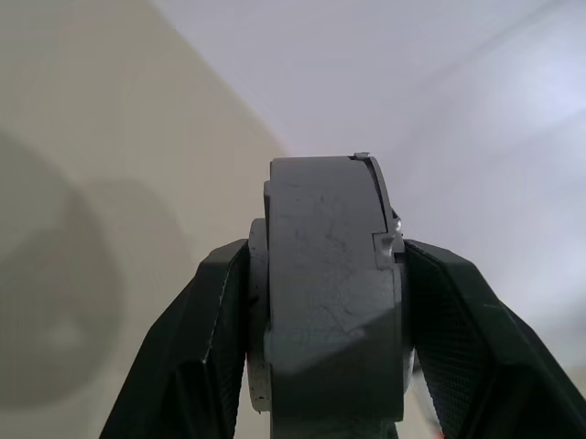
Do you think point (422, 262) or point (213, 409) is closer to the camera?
Point (213, 409) is nearer.
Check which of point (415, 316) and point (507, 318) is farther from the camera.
point (415, 316)
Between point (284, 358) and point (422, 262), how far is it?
Around 0.038 m, point to point.
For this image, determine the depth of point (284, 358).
Close to 0.072 m.
